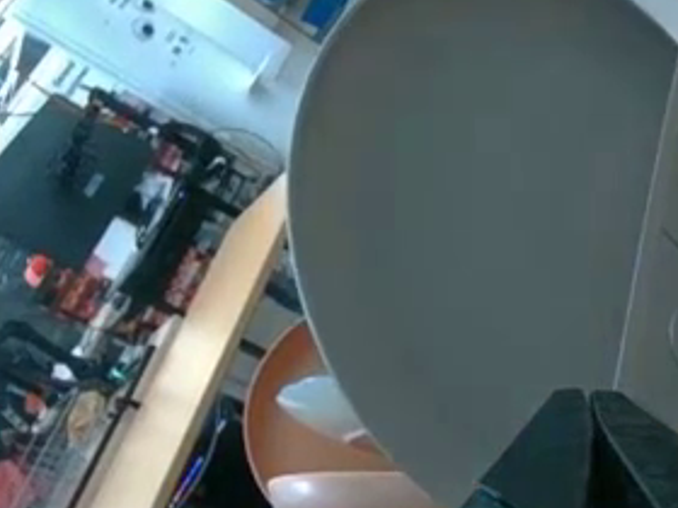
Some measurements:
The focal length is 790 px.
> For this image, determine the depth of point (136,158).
Around 3.09 m.
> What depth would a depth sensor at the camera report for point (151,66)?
Around 4.82 m.
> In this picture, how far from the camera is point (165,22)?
Around 4.87 m.
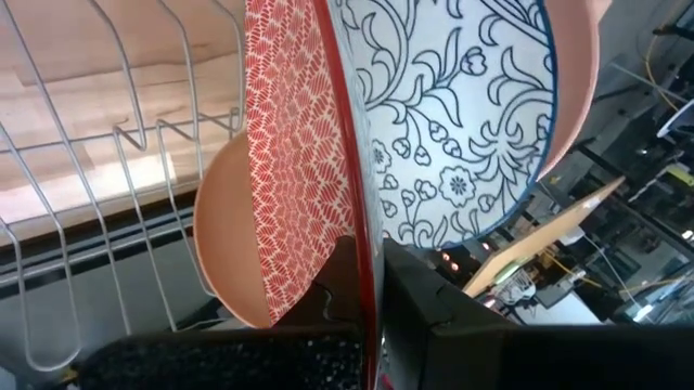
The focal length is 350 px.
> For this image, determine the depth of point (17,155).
Around 0.22 m.
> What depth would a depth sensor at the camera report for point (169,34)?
Around 0.23 m.
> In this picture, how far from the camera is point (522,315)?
Around 3.50 m.
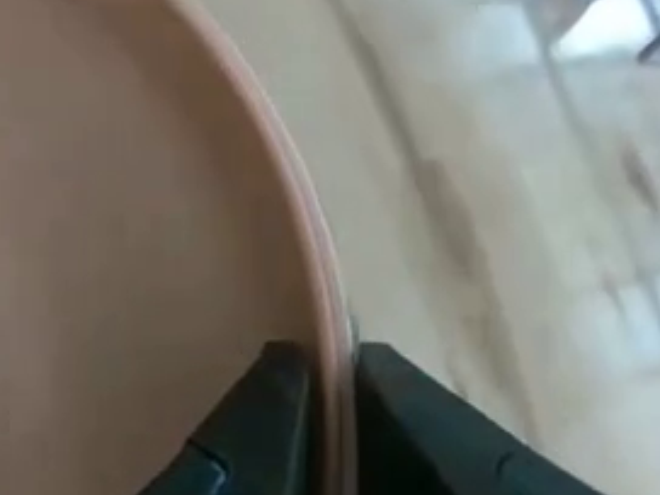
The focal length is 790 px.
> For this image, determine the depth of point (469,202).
Around 0.21 m.
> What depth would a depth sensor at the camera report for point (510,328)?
Around 0.20 m.
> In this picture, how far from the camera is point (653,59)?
Around 0.25 m.
